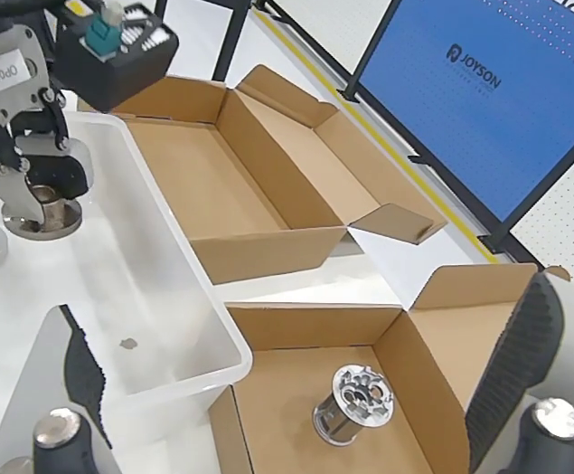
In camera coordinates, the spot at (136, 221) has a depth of 0.399 meters.
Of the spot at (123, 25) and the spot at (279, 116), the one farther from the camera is the spot at (279, 116).
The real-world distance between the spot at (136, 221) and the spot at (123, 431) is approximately 0.186 meters.
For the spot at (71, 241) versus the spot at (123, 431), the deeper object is the spot at (71, 241).
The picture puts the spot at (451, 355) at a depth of 0.395 meters.
